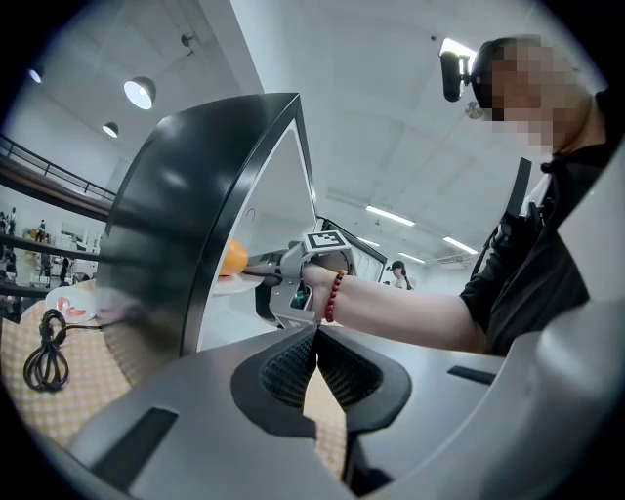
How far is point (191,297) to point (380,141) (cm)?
roughly 333.3 centimetres
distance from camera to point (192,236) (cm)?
roughly 9.9 centimetres
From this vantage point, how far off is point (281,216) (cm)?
roughly 51.3 centimetres
